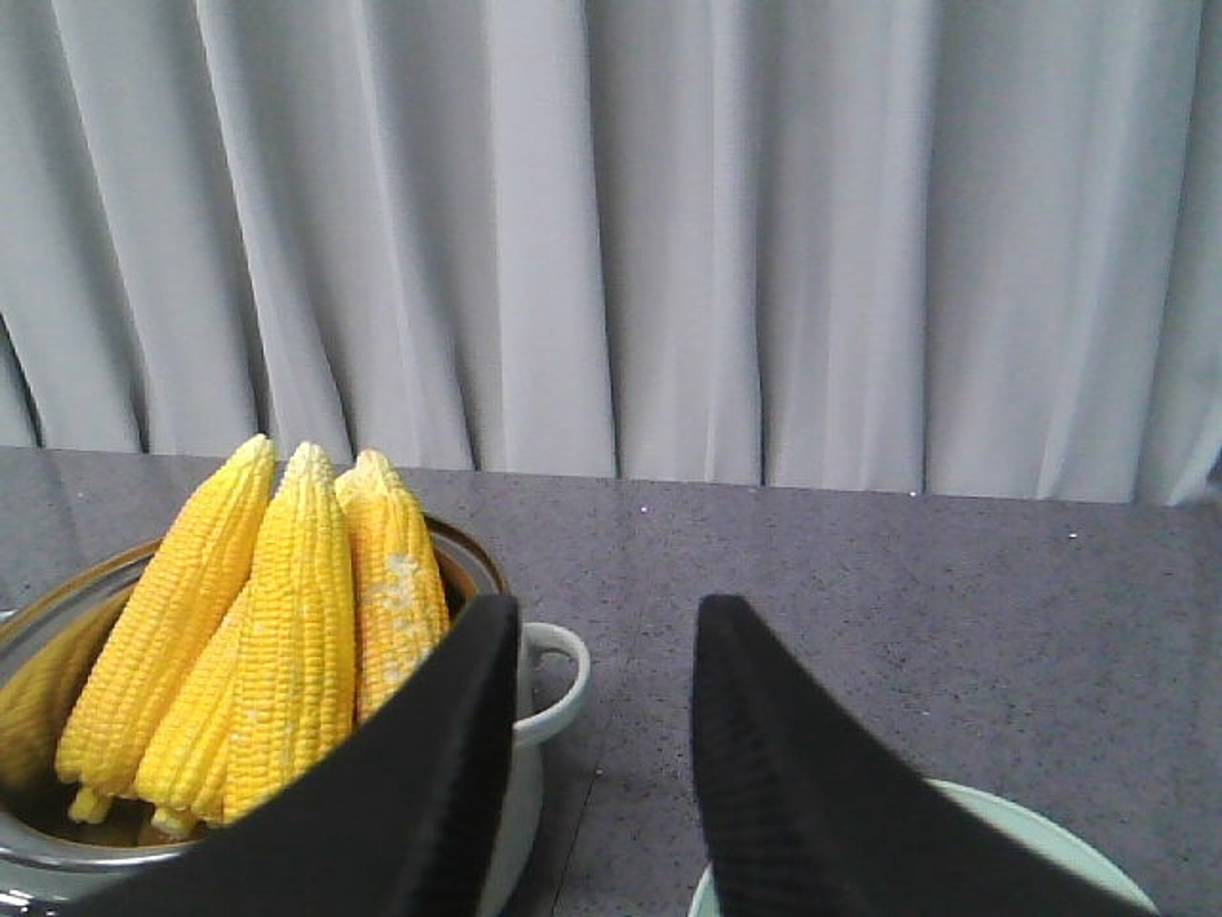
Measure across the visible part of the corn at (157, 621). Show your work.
Physical size ~ 4.1 cm
Edges: (127, 605), (203, 646)
Size in pixels = sqrt((203 - 127)**2 + (646 - 605)**2) = 86 px
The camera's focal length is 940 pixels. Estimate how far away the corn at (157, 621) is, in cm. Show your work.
Depth = focal length * physical size / size in pixels = 940 * 4.1 / 86 = 44.8 cm
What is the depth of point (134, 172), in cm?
79.2
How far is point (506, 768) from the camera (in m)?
0.11
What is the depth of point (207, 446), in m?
0.91
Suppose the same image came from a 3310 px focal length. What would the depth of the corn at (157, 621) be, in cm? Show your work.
Depth = focal length * physical size / size in pixels = 3310 * 4.1 / 86 = 157.8 cm
